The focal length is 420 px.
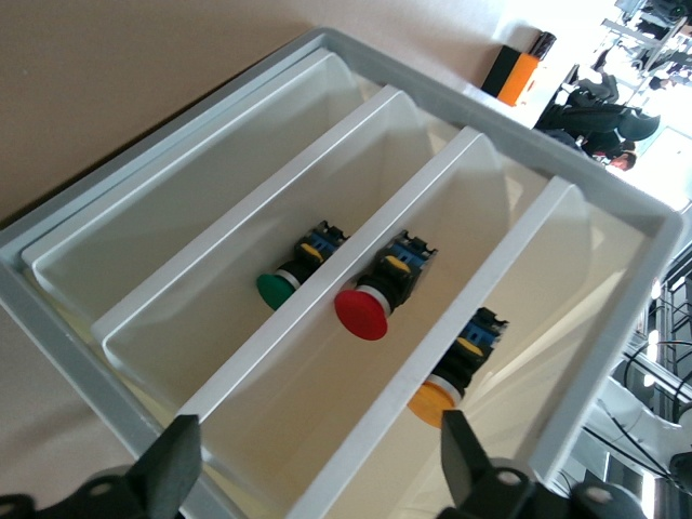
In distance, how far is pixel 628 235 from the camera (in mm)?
244

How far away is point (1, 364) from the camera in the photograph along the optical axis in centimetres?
28.6

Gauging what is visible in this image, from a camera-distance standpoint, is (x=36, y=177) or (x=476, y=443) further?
(x=36, y=177)

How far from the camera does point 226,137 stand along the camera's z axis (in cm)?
28.5

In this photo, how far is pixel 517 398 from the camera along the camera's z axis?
225 millimetres

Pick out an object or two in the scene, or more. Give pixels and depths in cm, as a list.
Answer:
- orange-yellow button (442, 398): 22.2 cm
- green button (284, 284): 25.0 cm
- red button (361, 311): 23.5 cm

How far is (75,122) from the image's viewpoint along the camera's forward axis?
227 mm

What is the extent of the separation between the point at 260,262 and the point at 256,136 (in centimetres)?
9.6

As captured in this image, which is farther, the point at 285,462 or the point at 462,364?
the point at 285,462

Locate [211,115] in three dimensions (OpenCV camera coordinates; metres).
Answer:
(-0.091, -0.098, 0.275)

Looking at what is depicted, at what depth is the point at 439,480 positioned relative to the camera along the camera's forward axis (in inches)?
11.02

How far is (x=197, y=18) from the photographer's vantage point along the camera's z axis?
245mm

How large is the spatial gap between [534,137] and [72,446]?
0.492 m

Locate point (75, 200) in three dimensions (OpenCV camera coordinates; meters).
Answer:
(-0.156, -0.036, 0.237)

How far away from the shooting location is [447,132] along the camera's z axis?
28.6 centimetres

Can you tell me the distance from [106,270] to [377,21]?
0.311m

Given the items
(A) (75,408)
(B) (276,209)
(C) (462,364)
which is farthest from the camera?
(A) (75,408)

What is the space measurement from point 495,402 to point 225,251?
182 millimetres
